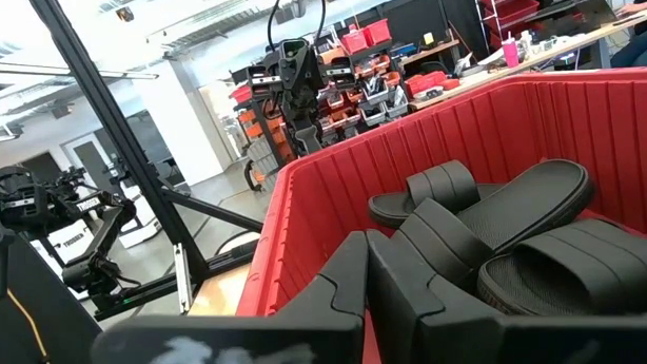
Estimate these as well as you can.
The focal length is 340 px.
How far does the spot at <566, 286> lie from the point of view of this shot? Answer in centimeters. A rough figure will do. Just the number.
27

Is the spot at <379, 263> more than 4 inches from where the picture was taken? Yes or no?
no

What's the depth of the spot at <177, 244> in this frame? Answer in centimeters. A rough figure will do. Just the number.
77

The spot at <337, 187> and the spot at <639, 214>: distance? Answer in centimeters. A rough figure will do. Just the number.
41

